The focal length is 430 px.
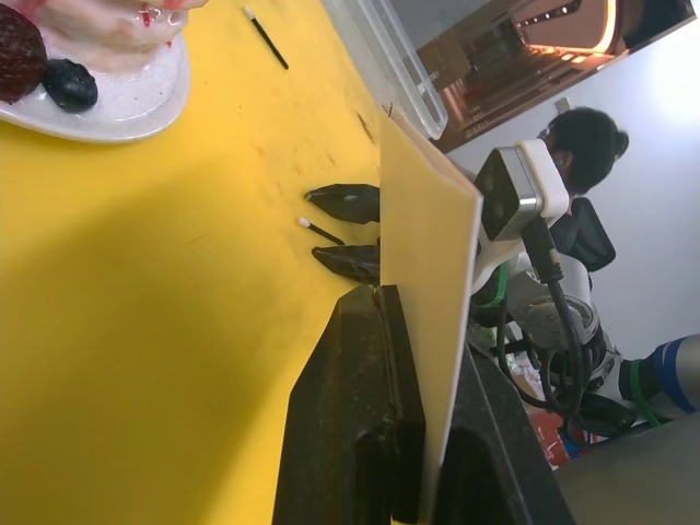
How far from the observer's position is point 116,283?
0.391 ft

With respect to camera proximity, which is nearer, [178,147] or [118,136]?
[118,136]

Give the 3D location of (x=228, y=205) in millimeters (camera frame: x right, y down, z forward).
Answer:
(-50, -22, 177)

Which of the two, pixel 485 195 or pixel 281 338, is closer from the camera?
pixel 281 338

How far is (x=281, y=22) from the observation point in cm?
31.6

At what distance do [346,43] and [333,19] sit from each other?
0.027 metres

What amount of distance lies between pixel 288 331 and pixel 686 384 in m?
0.266

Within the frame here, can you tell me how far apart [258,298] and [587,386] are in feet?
0.884

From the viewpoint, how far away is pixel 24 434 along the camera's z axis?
0.288 feet

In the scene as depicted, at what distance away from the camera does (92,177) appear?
12.9 cm

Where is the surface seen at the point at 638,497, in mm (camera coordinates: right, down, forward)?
(149, 123, 218)

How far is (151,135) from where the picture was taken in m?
0.145

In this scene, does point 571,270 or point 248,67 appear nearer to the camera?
point 248,67

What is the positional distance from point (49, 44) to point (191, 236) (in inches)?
2.62

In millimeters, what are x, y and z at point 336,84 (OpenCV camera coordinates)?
(-11, -148, 369)

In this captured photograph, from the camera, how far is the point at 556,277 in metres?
0.217

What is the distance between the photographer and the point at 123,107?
0.444ft

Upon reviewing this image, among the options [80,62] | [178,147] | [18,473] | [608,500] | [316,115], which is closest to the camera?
[18,473]

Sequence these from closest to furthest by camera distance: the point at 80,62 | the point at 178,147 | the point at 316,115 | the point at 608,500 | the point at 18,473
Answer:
1. the point at 18,473
2. the point at 80,62
3. the point at 178,147
4. the point at 608,500
5. the point at 316,115

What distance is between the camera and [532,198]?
8.45 inches

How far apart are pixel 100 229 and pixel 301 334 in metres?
0.089

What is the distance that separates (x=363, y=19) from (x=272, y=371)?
0.413 metres

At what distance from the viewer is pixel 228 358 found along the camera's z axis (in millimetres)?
143
